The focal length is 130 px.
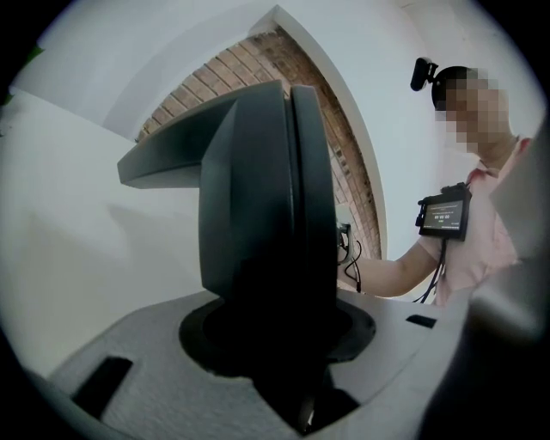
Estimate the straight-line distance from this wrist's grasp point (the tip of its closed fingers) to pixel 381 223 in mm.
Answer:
1216

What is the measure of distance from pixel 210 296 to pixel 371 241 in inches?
60.08

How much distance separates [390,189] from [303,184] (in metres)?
0.986

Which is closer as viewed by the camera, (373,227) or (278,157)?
(278,157)

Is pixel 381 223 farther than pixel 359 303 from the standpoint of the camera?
Yes

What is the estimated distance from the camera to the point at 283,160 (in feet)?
0.211

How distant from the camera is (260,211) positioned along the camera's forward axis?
0.215 ft

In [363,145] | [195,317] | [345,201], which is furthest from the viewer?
[345,201]

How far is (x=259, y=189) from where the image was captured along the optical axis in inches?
2.60

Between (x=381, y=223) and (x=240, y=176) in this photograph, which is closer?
(x=240, y=176)

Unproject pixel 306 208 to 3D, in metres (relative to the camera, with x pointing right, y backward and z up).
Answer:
(0.015, -0.062, 0.005)

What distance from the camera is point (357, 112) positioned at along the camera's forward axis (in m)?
0.418

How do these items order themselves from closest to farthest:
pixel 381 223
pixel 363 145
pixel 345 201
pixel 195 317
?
pixel 195 317 < pixel 363 145 < pixel 345 201 < pixel 381 223

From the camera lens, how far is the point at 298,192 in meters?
0.064

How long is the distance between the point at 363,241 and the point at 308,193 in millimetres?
1336

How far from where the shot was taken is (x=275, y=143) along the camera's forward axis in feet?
0.213

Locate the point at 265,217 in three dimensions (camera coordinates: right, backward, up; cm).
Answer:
(-0.4, -6.5, 0.0)

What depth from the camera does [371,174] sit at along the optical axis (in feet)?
2.144

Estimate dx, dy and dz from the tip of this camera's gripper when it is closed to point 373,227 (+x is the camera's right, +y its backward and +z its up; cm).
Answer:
(91.6, -93.1, -3.0)

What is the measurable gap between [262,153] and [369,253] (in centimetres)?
166.7

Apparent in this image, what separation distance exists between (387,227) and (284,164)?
1246 mm

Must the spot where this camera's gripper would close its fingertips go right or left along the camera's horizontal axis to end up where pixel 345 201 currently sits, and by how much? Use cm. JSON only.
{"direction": "right", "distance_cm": 46.5}

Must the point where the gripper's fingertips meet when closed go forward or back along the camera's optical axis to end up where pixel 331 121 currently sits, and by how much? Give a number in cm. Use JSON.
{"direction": "forward", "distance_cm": 42.3}

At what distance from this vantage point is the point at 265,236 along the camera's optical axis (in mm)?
65

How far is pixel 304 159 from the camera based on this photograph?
2.52 inches

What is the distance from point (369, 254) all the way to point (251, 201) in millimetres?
1692

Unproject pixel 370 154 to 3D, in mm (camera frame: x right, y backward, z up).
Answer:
(505, -548, 338)
